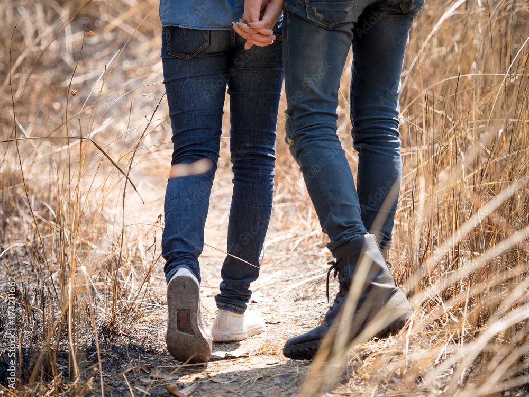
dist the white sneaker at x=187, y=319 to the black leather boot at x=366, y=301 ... 0.44 meters
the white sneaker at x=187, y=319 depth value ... 1.71 meters
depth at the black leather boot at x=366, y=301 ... 1.64 meters
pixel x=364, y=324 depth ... 1.64 meters
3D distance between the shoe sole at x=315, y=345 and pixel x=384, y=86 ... 0.71 meters
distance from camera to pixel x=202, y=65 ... 1.85 meters
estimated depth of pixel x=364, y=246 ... 1.67 meters
